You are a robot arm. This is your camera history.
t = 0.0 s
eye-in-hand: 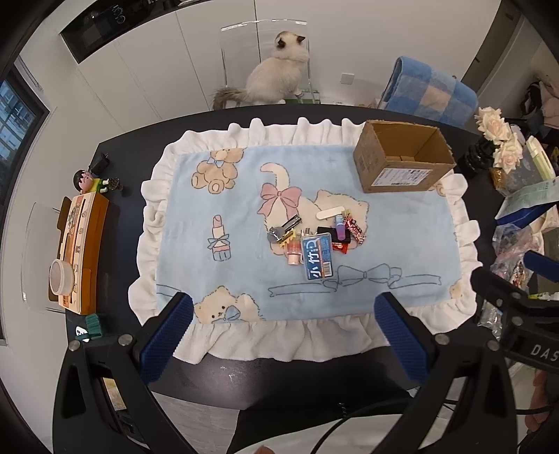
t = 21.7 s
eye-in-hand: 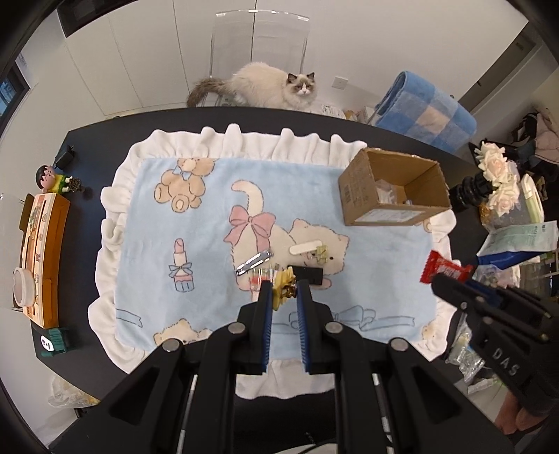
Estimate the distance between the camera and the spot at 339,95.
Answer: 120.0cm
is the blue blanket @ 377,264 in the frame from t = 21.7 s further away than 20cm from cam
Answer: yes
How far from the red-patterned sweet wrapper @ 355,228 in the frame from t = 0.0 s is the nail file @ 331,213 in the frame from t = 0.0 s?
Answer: 6.1cm
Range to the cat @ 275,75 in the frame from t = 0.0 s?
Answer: 79.6cm
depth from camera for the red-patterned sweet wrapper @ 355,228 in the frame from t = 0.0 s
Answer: 41.8cm
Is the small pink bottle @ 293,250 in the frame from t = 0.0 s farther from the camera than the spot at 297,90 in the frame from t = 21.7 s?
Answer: no
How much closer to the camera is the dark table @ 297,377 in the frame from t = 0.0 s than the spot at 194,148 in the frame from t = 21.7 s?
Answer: 6.8cm
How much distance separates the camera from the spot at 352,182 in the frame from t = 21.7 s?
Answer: 37.4cm
